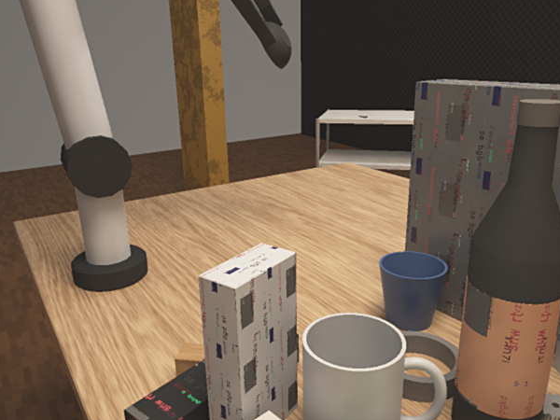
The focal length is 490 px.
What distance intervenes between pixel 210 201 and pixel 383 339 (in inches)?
30.36

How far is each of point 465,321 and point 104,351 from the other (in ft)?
1.36

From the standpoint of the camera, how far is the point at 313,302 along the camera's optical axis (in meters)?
0.69

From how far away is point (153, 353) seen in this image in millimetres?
584

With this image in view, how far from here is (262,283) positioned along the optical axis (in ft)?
1.32

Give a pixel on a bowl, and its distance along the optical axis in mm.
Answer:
[279,47], 786 mm

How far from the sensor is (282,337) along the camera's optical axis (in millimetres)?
443

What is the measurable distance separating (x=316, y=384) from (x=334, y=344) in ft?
0.23

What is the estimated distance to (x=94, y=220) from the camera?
2.365 ft

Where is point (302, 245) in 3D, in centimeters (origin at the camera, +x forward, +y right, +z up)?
(89.0, 4.2, -6.5)

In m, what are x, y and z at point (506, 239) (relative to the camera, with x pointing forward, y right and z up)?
(0.379, 0.175, -0.023)

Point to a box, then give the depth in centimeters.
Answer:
(250, 337), 40.2 centimeters

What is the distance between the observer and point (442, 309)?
65.5cm

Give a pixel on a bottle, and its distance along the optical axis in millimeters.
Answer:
[514,290], 380 millimeters

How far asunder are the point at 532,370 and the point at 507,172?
0.23 m

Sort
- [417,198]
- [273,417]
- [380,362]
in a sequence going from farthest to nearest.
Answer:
[417,198]
[380,362]
[273,417]

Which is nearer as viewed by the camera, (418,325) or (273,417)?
(273,417)

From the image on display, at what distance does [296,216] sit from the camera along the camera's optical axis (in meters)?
1.05

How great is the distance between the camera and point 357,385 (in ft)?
1.26

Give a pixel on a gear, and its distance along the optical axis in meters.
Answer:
(559,414), 0.450 meters

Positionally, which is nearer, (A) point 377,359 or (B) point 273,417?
(B) point 273,417
